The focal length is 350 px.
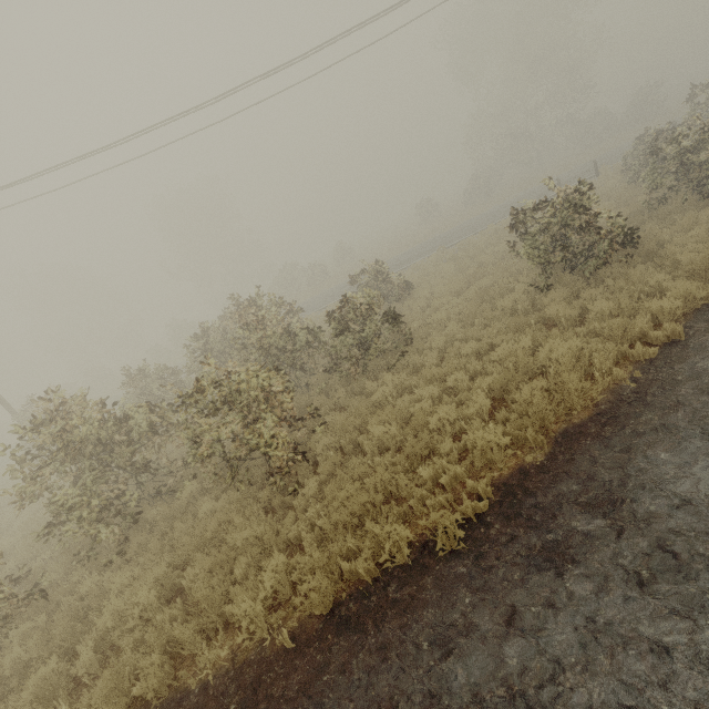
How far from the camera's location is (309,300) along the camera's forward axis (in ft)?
93.9

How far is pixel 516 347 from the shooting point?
779 cm

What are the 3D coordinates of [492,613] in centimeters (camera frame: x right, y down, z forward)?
(155, 291, 399)

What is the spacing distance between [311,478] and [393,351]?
518 cm

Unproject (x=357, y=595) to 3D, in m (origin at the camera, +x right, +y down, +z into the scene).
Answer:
(0.04, 3.30, 4.85)

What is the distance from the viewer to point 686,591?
3.46 m

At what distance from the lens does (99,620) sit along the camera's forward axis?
5719mm

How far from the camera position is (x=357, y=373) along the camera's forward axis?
10719 millimetres

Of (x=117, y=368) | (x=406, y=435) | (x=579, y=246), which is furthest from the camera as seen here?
(x=117, y=368)

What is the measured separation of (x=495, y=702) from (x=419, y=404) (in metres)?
4.68

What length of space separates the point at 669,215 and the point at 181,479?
16.3 metres

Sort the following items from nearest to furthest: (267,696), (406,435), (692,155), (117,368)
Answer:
(267,696) → (406,435) → (692,155) → (117,368)

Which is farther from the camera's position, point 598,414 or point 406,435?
point 406,435

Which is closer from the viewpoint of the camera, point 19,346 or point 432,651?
point 432,651

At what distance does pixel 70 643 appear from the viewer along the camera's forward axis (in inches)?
240

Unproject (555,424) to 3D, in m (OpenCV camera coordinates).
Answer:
(3.39, 1.19, 5.98)

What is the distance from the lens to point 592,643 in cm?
342

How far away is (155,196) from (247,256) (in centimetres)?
1335

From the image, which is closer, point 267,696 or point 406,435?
point 267,696

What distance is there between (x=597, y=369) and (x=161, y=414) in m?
9.70

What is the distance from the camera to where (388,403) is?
8695 millimetres

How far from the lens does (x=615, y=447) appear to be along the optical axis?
203 inches
